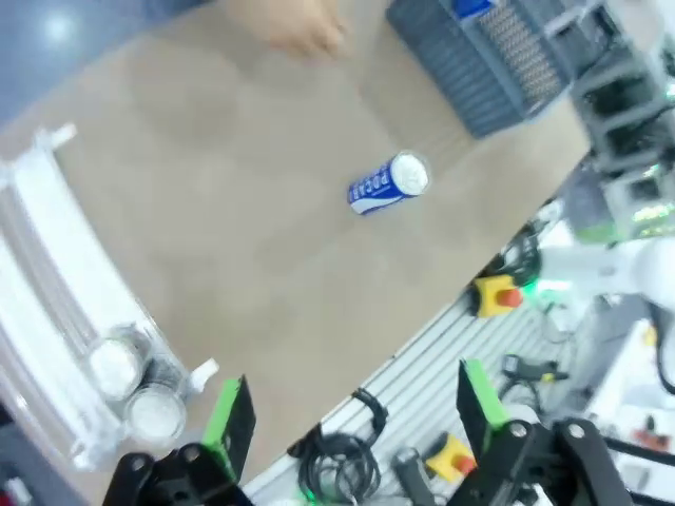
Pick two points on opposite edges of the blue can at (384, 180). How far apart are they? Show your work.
Actual size ≈ 4.7 cm
Opposite edges: (377, 169), (398, 201)
Size in pixels = √((398 - 377)² + (201 - 169)²) = 38 px
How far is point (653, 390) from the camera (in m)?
0.829
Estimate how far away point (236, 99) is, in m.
0.469
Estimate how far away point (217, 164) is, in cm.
45.9
